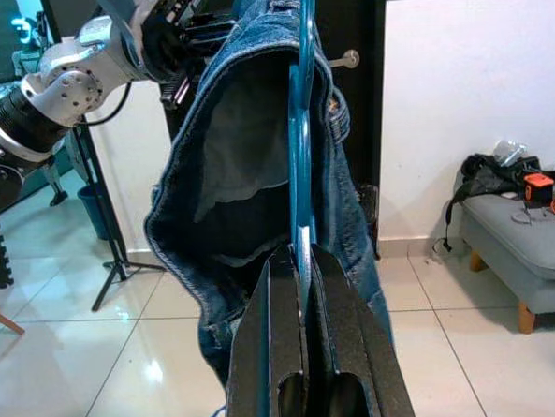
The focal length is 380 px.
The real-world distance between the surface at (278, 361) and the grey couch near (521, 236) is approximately 119.1 cm.
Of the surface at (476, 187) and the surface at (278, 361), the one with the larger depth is the surface at (476, 187).
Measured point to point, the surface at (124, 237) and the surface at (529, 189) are 146.9 cm apart.
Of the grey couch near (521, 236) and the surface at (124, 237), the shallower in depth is the grey couch near (521, 236).
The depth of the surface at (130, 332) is 131.0 cm.
